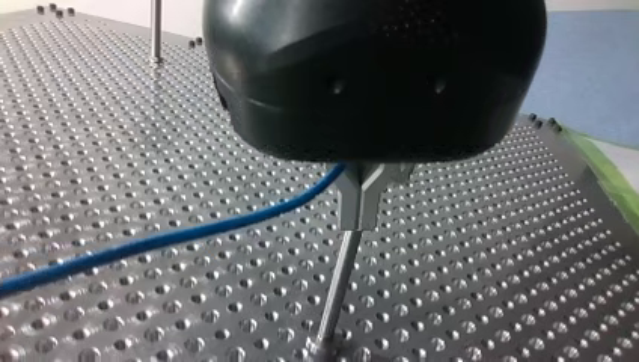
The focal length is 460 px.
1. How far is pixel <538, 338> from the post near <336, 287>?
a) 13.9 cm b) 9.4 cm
a
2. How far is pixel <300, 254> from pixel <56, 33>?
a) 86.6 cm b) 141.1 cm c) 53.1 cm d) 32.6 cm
c
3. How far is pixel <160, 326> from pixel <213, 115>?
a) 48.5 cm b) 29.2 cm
b
